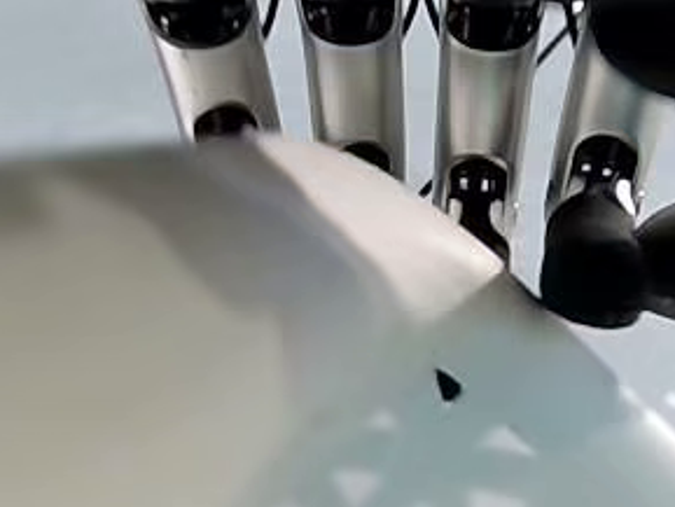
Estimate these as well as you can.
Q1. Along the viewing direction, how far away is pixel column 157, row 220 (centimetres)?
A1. 13.1

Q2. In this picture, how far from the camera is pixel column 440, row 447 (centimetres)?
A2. 12.4

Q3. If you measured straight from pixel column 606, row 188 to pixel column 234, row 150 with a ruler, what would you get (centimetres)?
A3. 6.6

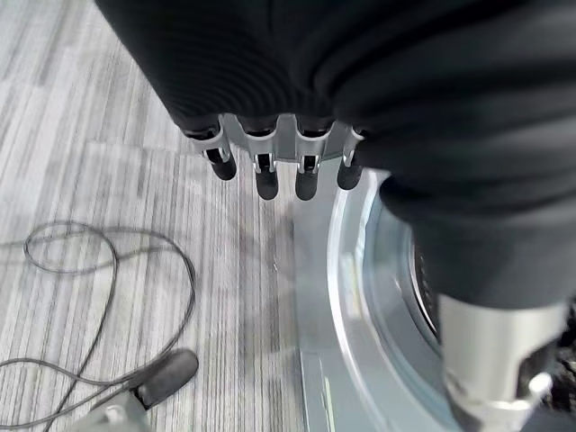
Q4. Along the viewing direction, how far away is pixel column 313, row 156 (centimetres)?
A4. 15.3

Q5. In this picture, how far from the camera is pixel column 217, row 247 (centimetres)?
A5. 60.3

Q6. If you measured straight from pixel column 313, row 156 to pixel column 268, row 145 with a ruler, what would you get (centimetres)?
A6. 2.5

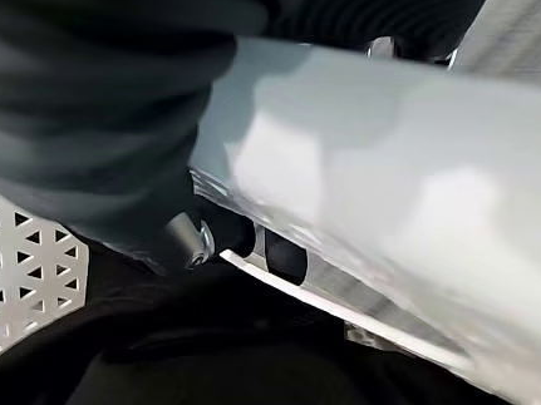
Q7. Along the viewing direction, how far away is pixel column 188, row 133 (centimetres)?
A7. 7.7

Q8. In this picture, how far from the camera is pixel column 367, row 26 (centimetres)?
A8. 8.1

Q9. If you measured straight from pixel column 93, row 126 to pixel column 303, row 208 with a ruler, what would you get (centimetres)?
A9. 3.7

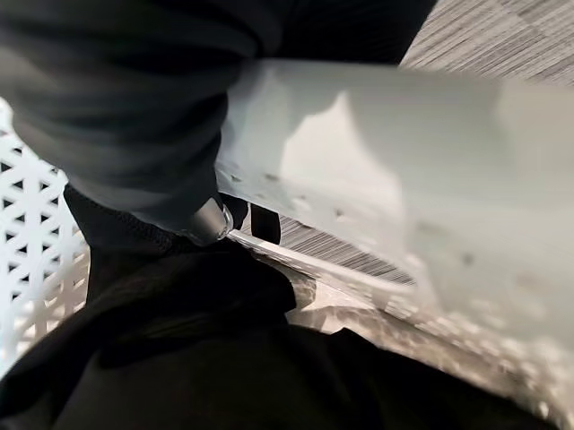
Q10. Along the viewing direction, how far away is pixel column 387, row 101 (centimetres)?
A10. 4.9

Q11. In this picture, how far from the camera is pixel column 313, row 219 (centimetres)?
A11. 7.4

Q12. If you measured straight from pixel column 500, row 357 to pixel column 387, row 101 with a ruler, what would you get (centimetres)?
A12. 7.3

